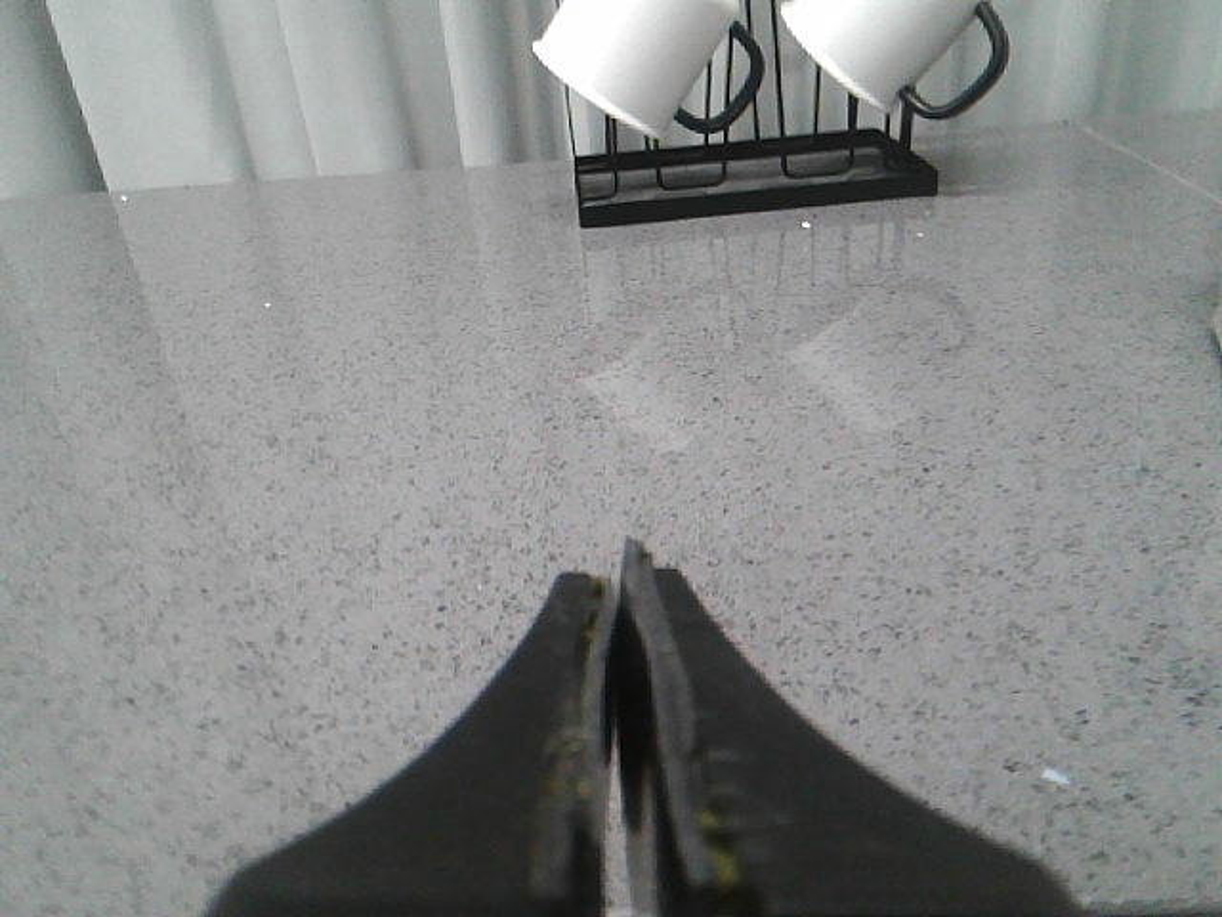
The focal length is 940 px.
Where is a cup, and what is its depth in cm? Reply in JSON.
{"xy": [875, 46], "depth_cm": 51.8}
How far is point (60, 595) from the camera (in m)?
0.296
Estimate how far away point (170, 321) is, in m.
0.494
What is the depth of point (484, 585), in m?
0.285
